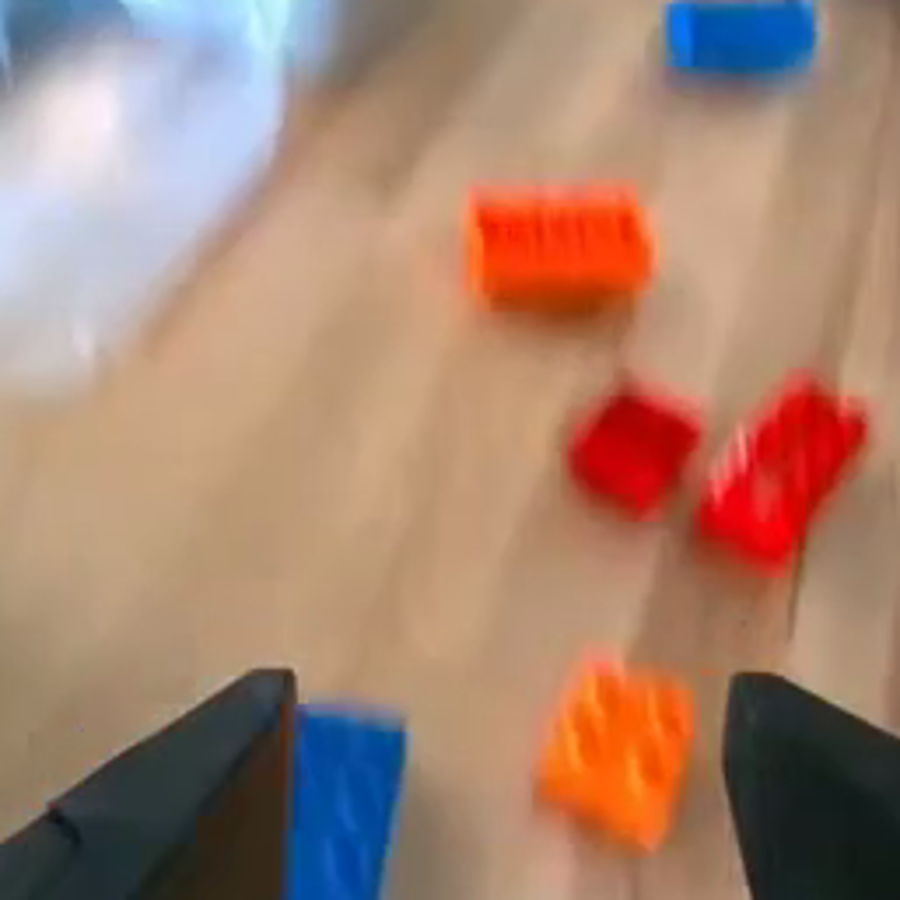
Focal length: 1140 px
(1) Claim one: the red block at 782,467 sits left of the orange block at 618,751. Claim two: the red block at 782,467 sits right of the orange block at 618,751. Which claim is false, the first claim or the second claim?
Solution: the first claim
(2) After turning this image a quarter turn clockwise, is the blue block at 344,737 below or above the red block at 782,467?
Solution: above
(3) To widen the gap between the blue block at 344,737 and the orange block at 618,751 by nudging only the orange block at 618,751, which side of the orange block at 618,751 do you touch, right or left, in the camera's view?
Solution: left
(4) Zoomed in at the bottom of this image and scrolling up, which of the red block at 782,467 or the orange block at 618,751 comes into view first?
Solution: the orange block
